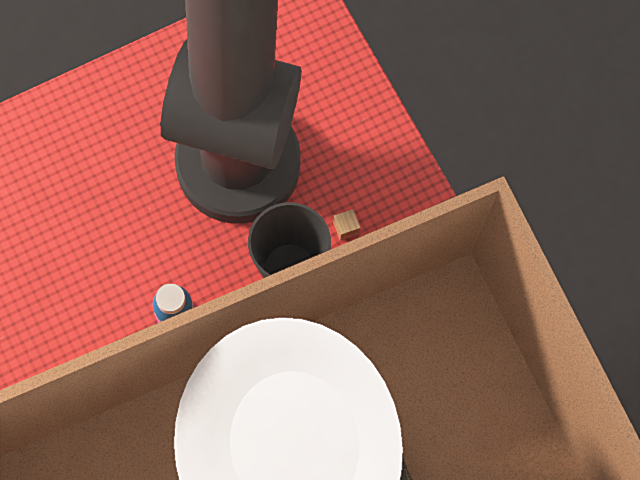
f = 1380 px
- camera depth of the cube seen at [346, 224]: 1.55 meters
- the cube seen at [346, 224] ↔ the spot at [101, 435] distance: 0.36 meters
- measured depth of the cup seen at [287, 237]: 1.55 meters
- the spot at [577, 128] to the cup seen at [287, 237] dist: 1.16 meters
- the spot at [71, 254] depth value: 1.56 meters
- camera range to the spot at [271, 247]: 1.55 meters
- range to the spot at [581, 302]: 2.47 meters
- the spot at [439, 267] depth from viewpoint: 1.56 meters
